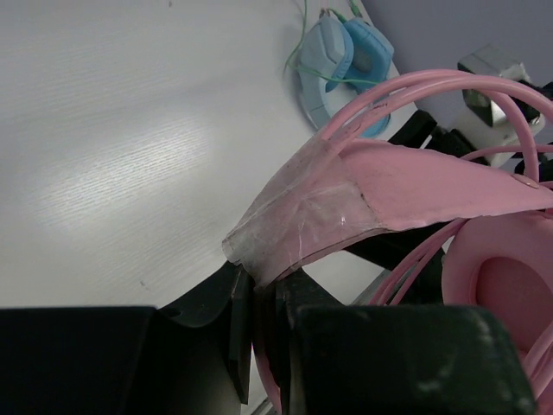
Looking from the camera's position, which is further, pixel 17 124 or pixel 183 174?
pixel 183 174

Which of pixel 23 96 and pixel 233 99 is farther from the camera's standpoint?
pixel 233 99

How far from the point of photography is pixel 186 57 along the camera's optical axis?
0.46 meters

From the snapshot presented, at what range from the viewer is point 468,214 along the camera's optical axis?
109mm

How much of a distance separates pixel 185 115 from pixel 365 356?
1.479 feet

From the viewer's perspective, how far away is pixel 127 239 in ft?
1.20

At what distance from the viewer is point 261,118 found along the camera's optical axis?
1.660 ft

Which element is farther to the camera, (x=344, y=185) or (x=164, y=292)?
(x=164, y=292)

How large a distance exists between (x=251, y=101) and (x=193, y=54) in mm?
100

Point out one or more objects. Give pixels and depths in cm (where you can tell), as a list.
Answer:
- pink ear cup [510,277]
- headband [328,212]: 10.7 cm

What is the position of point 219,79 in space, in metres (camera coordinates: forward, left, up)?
(0.481, 0.086, 0.190)

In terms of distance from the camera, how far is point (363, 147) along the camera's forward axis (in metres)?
0.12

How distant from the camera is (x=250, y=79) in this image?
51.2 cm

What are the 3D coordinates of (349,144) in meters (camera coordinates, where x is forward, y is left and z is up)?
(0.123, -0.026, 0.025)

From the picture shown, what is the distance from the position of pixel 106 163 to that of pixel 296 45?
1.272 feet

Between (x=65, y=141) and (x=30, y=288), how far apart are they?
0.15 meters

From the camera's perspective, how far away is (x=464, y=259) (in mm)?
186

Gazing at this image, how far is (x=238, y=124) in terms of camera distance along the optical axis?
0.48 metres
